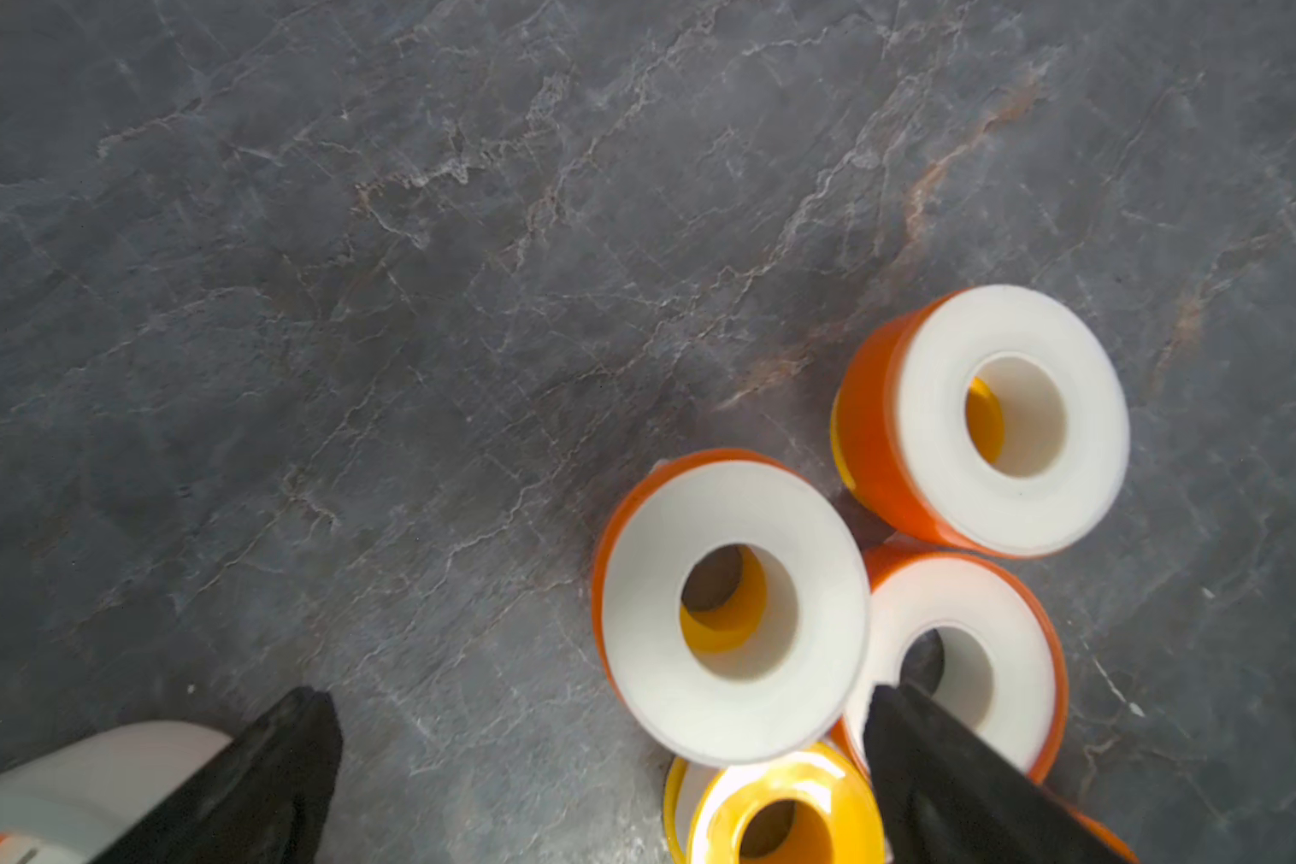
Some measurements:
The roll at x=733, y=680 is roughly 0.069 metres across.
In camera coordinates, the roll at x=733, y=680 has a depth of 0.141 metres.
